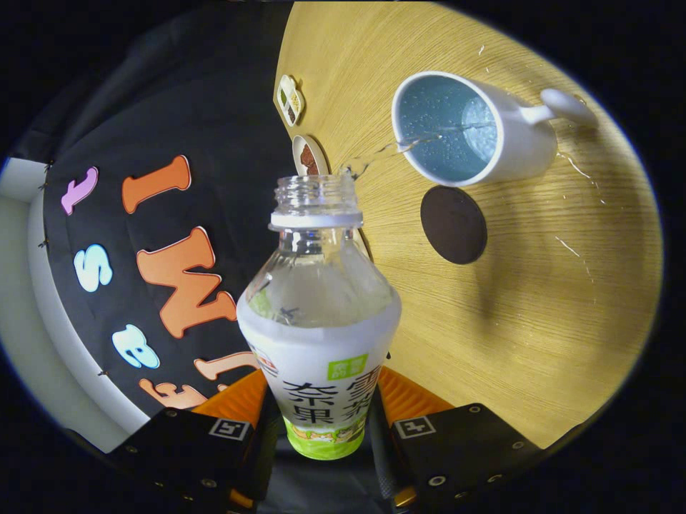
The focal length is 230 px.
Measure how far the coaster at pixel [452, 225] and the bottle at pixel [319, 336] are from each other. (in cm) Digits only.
24.7
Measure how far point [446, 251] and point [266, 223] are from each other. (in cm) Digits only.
57.1
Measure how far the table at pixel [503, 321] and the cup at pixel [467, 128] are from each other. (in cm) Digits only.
24.6
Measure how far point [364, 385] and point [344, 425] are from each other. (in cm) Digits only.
4.6
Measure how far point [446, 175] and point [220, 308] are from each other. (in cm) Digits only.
76.0
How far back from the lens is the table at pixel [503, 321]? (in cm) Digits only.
23.0
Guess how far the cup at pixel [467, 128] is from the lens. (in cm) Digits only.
15.1
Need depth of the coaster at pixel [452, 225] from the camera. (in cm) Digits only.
25.9
